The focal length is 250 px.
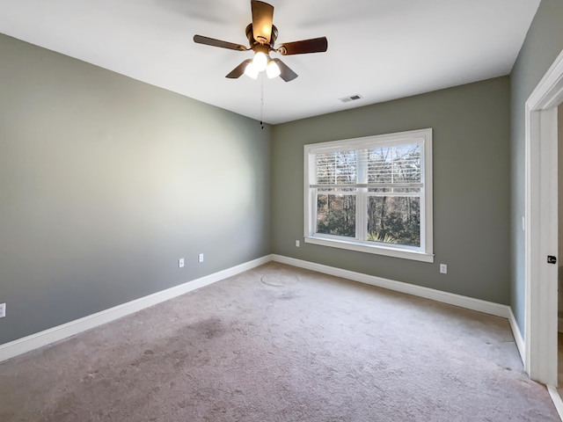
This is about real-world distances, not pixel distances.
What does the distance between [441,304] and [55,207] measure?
4260 millimetres

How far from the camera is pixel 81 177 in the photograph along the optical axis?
2.48 meters

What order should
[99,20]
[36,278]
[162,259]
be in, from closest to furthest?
1. [99,20]
2. [36,278]
3. [162,259]

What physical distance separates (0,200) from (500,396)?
400 centimetres

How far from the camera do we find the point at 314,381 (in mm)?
1838

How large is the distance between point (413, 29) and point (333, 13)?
2.22 feet

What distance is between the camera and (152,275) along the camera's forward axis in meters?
3.09

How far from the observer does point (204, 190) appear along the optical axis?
144 inches

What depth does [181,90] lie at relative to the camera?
3162 millimetres

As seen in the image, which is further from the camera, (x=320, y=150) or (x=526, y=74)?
(x=320, y=150)

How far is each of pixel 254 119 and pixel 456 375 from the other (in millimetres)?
4216

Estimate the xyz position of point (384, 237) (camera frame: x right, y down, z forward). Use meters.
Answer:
(1.52, 0.39, 3.71)

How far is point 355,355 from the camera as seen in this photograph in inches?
83.8

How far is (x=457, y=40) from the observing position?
2117 mm

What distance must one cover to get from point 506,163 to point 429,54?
1462mm

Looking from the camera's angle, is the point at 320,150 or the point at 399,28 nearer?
the point at 399,28

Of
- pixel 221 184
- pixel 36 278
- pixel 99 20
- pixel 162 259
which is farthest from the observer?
pixel 221 184

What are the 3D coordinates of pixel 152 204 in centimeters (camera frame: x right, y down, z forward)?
(-157, -8, 308)

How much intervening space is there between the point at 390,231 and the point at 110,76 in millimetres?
3909

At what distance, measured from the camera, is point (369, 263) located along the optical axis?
3744mm

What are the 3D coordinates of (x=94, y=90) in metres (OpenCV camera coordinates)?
(-1.88, -1.21, 2.54)

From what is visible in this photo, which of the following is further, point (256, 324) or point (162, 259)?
point (162, 259)

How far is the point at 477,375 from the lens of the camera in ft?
6.22
